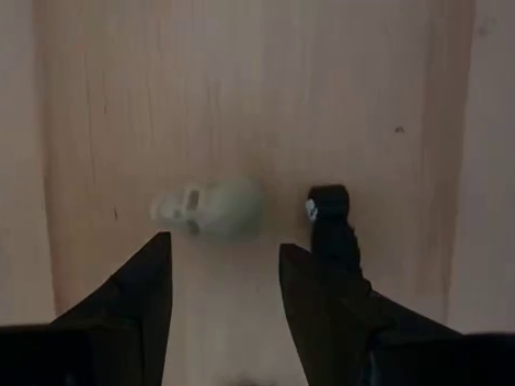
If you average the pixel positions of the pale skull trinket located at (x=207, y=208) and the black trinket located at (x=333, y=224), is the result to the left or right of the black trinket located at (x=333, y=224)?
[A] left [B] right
[A]
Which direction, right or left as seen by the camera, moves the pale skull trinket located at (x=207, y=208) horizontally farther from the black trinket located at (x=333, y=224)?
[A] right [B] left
[B]
